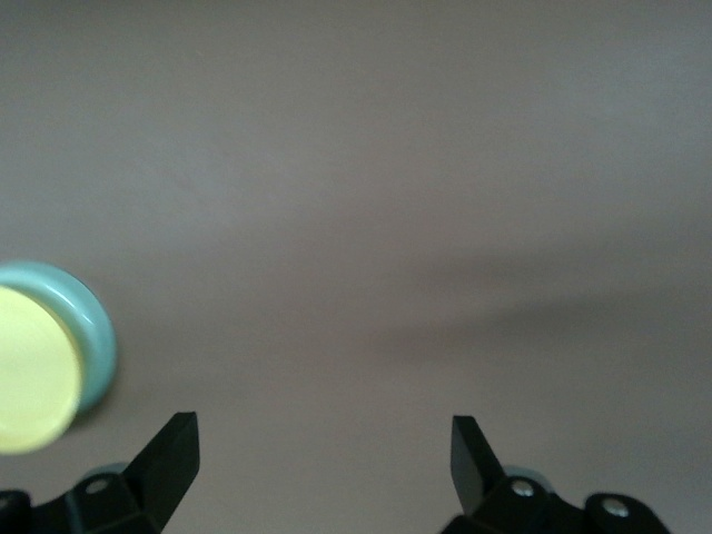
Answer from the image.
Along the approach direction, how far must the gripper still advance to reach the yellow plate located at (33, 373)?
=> 0.249 m
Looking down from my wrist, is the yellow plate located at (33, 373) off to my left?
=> Yep
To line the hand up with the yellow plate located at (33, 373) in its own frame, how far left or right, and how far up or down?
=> Left by 0.304 m, down by 0.071 m
